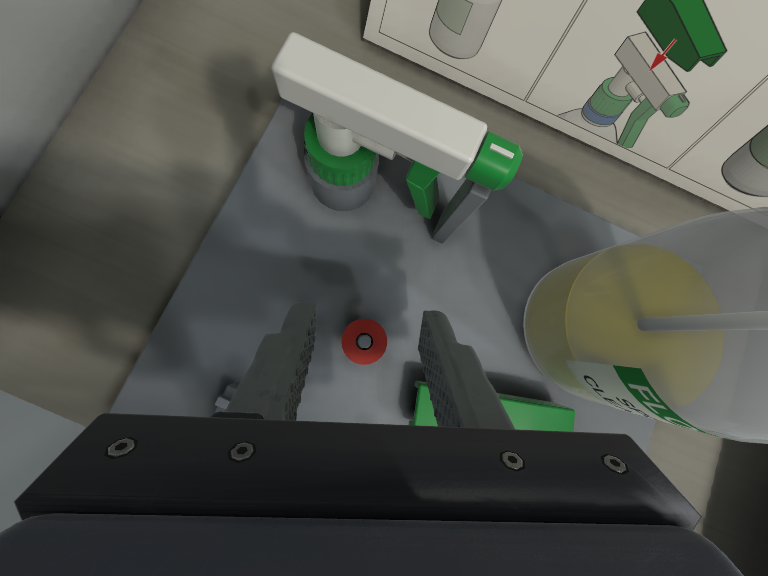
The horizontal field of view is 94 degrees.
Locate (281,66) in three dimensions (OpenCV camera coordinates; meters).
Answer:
(-0.035, -0.076, 0.124)

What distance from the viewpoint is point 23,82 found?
7.22 inches

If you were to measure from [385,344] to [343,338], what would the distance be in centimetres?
2.2

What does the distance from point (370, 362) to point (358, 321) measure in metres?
0.02

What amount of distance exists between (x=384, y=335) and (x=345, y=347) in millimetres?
21

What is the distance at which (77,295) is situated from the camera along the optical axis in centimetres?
19.7

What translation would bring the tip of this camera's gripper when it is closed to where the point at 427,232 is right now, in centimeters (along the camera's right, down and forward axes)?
(3.3, -5.0, 4.9)

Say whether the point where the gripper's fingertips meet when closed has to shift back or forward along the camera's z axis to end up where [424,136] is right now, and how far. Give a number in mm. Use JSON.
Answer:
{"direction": "back", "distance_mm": 38}

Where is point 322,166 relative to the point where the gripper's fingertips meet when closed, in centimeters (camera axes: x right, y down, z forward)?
(-2.1, -7.3, 0.1)

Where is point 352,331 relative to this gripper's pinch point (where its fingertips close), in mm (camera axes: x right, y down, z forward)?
(-9, 5, 22)

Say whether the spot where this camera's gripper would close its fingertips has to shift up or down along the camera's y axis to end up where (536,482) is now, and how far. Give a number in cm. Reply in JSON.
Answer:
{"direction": "down", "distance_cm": 1.8}

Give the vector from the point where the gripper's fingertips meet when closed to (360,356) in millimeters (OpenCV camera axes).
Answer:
(-5, 18, 21)

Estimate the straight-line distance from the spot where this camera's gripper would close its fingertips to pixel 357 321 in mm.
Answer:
24

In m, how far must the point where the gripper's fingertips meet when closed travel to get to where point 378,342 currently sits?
0.03

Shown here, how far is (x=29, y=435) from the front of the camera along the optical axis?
0.29 meters

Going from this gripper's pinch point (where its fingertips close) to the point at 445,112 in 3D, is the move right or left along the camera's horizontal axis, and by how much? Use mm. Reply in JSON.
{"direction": "right", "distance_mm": 29}

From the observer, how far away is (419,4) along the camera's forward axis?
0.21 m

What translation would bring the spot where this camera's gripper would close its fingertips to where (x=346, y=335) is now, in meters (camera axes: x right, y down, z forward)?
(-0.012, 0.007, 0.022)

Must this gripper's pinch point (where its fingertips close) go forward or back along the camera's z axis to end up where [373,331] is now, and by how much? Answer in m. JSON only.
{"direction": "forward", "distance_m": 0.023}

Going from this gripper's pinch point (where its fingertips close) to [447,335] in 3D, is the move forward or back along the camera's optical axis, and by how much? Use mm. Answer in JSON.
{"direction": "back", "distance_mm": 23}
